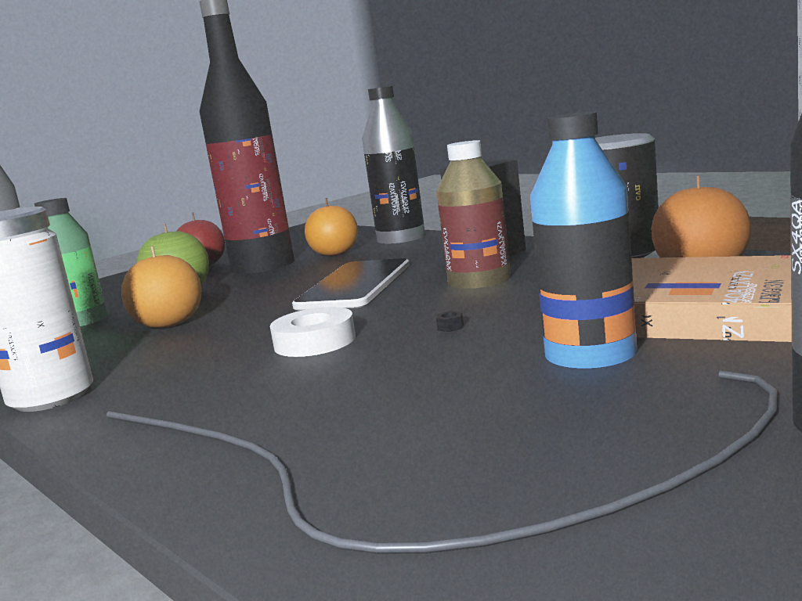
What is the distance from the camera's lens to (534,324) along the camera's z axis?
608 mm

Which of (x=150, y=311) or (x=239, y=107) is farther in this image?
(x=239, y=107)

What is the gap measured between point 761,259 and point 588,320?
188 mm

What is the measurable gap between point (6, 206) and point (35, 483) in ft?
1.397

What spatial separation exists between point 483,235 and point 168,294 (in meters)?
0.284

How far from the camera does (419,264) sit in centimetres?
85.5

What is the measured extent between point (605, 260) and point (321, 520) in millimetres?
235

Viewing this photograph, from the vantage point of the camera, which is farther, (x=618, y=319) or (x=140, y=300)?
(x=140, y=300)

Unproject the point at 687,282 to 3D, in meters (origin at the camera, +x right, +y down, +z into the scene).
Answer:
(0.203, -0.013, 0.572)

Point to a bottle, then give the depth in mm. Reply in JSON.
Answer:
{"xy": [241, 154], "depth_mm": 891}

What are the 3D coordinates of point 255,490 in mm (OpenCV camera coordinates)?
(-74, 97, 412)

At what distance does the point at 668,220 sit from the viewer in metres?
0.652

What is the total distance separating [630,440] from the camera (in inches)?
16.07

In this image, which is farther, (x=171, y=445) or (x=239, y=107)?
(x=239, y=107)

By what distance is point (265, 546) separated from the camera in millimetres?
360

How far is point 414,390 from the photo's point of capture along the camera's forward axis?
0.514 metres

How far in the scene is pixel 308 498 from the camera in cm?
39.6

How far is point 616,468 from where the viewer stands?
0.384m
